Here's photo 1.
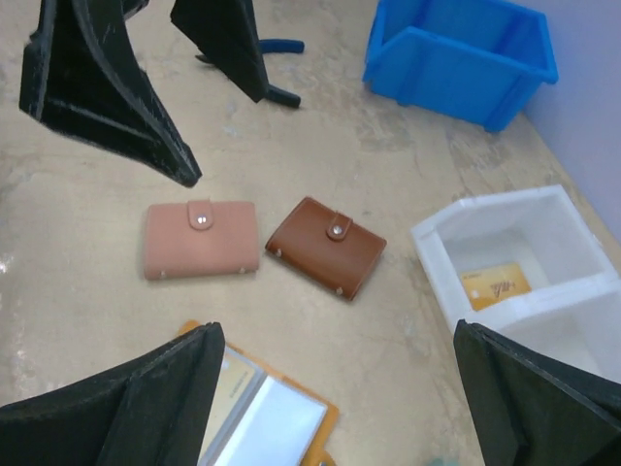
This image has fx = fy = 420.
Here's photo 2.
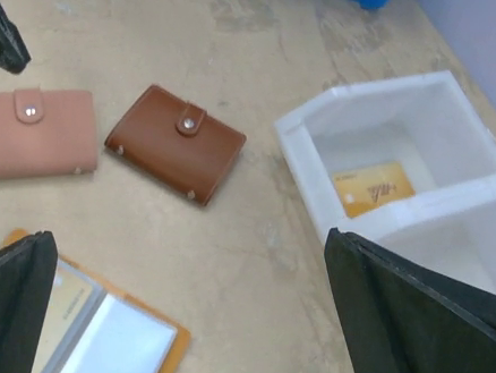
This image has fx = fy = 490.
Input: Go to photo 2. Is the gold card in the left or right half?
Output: Right
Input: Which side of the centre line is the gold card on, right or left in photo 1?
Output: Right
